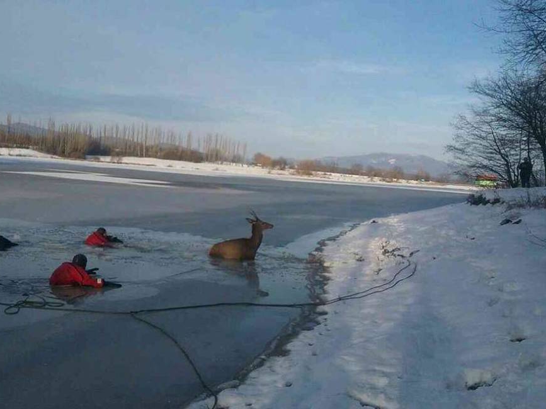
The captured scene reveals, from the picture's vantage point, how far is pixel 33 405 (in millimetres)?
5305

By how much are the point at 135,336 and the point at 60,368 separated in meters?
1.41

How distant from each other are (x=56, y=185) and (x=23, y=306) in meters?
28.0

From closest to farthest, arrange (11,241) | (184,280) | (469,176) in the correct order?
(184,280) → (11,241) → (469,176)

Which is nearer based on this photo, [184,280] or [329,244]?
[184,280]

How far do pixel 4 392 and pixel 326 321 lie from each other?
4724 millimetres

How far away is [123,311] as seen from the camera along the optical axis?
878cm

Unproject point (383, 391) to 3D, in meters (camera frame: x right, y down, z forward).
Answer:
(1.10, 1.87, 5.64)

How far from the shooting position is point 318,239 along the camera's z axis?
1890cm

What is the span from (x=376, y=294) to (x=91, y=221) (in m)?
12.0

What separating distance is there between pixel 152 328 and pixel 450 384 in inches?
166

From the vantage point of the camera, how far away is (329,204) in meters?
35.4

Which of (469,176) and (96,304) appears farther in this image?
(469,176)

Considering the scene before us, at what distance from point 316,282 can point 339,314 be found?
9.25 feet

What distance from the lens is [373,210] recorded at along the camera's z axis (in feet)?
108

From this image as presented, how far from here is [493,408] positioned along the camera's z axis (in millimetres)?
4782

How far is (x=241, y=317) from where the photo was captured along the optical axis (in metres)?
8.99

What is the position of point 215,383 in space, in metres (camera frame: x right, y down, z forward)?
(-0.62, 1.93, 6.13)

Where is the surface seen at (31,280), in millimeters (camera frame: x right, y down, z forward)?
(-4394, 1380, 10429)

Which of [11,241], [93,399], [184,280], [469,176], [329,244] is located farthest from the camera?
[469,176]

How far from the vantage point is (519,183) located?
30.2m

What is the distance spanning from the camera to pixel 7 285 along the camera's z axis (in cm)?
992

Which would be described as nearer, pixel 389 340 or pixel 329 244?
pixel 389 340
